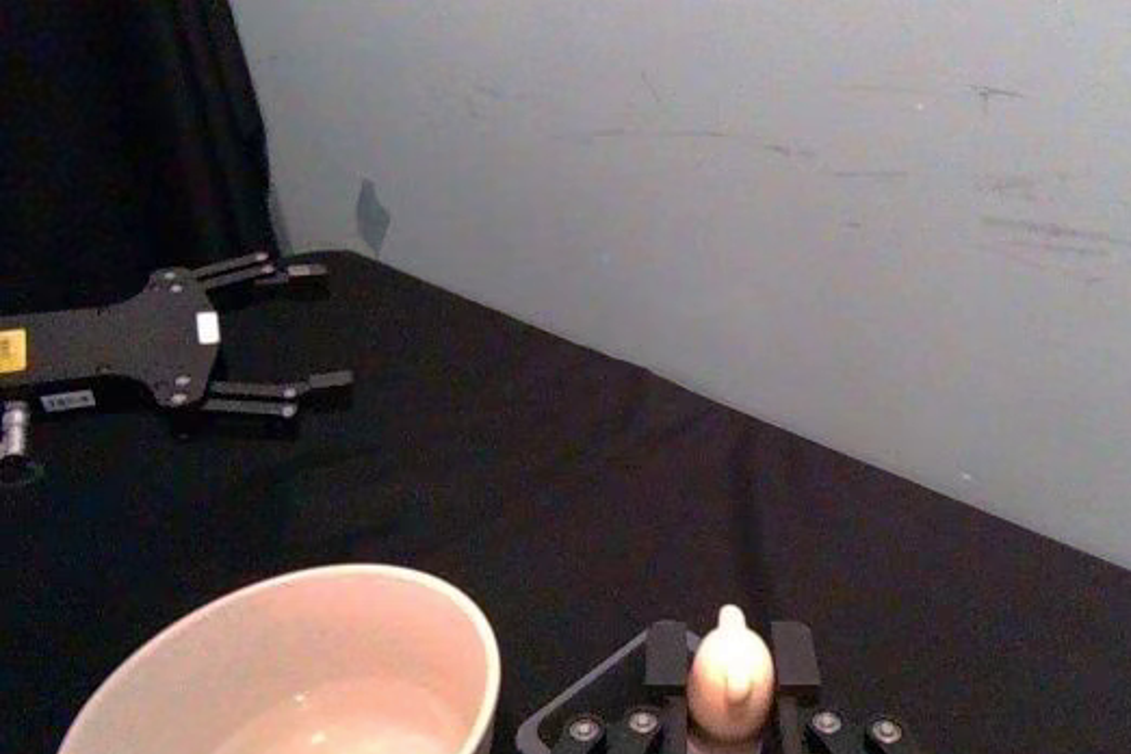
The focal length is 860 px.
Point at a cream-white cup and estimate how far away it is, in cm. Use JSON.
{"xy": [291, 746], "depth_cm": 31.8}
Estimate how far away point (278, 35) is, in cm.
82.4
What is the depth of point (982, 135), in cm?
40.3
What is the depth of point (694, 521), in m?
0.47
